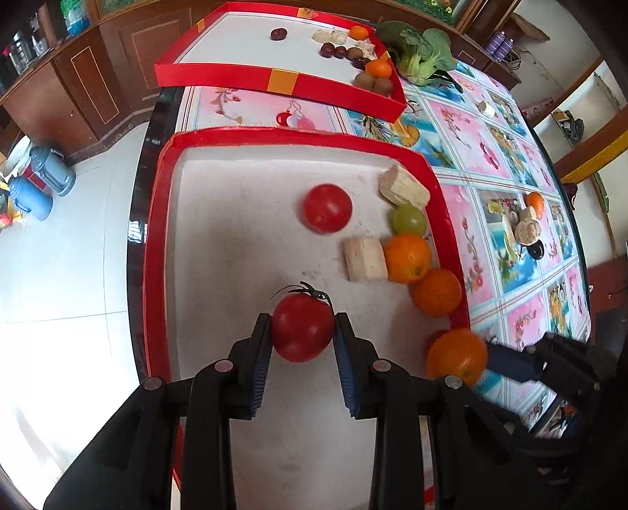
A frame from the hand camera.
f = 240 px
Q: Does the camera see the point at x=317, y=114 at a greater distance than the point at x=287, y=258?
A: yes
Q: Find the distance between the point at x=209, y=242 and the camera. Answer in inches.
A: The distance between the lens and the point at x=209, y=242 is 5.8 inches.
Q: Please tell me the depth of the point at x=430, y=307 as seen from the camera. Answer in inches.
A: From where the picture was taken, the point at x=430, y=307 is about 5.8 inches away.
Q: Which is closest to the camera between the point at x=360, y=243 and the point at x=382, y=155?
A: Between the point at x=382, y=155 and the point at x=360, y=243, the nearer to the camera turns out to be the point at x=360, y=243.
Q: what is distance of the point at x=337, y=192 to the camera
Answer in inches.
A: The depth at the point at x=337, y=192 is 5.7 inches.
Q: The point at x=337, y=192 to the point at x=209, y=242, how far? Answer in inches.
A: The vector from the point at x=337, y=192 to the point at x=209, y=242 has a length of 3.4 inches.
